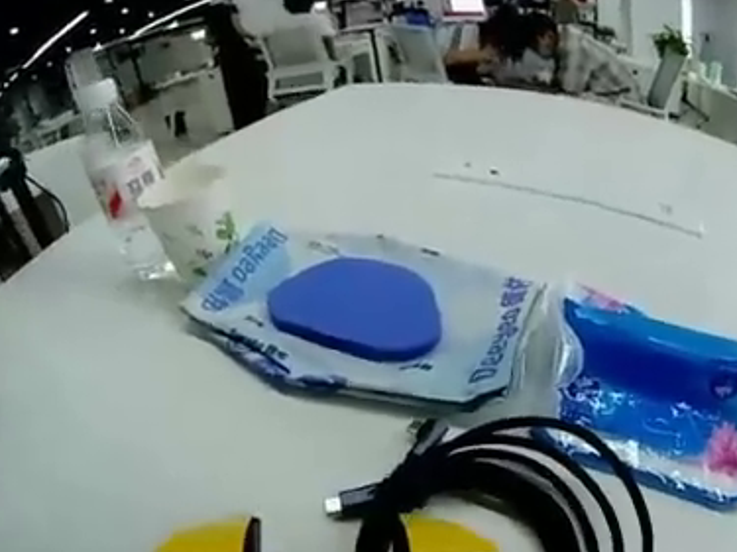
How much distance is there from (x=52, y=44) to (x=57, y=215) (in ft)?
16.015

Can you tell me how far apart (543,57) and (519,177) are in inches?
80.25

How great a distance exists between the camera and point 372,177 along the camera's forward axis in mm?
453

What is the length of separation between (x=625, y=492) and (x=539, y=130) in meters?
0.558

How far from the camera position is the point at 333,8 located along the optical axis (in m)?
3.246

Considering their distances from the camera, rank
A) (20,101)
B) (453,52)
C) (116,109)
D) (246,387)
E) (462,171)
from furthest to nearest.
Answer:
(20,101) > (453,52) > (462,171) > (116,109) > (246,387)

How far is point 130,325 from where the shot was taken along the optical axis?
282 millimetres

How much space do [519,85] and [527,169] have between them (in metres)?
2.025

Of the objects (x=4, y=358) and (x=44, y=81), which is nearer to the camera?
(x=4, y=358)

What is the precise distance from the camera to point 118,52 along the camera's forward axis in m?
4.536

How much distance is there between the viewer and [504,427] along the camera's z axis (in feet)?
0.543

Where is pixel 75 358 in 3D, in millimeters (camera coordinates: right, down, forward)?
(-223, 56, 256)

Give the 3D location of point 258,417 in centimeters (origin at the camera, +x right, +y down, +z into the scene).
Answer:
(-5.7, 7.3, 20.2)

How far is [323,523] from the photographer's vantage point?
151mm

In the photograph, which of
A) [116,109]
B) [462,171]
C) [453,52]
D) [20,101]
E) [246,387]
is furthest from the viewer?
[20,101]

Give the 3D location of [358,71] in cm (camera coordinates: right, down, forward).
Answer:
(-4.5, -178.2, 329.8)

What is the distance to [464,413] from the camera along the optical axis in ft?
0.630

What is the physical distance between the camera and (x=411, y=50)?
235.8cm

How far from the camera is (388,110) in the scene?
0.732 m

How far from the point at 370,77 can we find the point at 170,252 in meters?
3.542

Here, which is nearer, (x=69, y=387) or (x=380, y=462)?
(x=380, y=462)

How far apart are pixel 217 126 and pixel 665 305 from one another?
16.182ft
